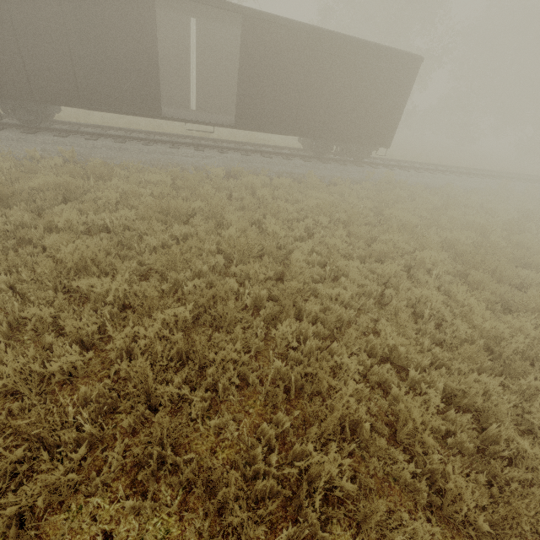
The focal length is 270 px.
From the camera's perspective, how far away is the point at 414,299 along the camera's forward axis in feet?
19.0

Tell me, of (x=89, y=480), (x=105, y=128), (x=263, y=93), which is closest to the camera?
(x=89, y=480)

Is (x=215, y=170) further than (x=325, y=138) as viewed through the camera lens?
No

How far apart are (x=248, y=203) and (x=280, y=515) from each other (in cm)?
712

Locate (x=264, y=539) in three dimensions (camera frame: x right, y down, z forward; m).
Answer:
(-0.05, 2.58, 2.58)

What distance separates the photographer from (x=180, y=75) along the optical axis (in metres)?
12.3

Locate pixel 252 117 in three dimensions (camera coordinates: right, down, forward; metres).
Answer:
(-0.71, -6.23, 11.05)

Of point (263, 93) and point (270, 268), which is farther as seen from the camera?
point (263, 93)

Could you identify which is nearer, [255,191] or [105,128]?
[255,191]

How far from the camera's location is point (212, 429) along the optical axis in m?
3.21

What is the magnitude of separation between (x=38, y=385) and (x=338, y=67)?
1345 cm

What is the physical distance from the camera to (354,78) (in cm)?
1128

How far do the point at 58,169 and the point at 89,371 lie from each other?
23.3 ft

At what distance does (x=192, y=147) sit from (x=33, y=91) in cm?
540

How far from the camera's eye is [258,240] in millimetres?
7035

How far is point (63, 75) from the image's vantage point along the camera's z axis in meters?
8.80

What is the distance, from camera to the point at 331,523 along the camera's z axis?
275 centimetres

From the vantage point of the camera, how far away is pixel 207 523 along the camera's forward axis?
8.17 ft

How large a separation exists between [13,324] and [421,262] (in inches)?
335

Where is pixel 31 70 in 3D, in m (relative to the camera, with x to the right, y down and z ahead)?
(-7.53, -6.31, 8.53)

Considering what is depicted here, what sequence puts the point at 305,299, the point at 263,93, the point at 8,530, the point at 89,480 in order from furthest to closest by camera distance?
the point at 263,93
the point at 305,299
the point at 89,480
the point at 8,530

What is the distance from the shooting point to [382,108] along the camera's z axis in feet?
40.5

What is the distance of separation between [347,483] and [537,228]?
1426 cm
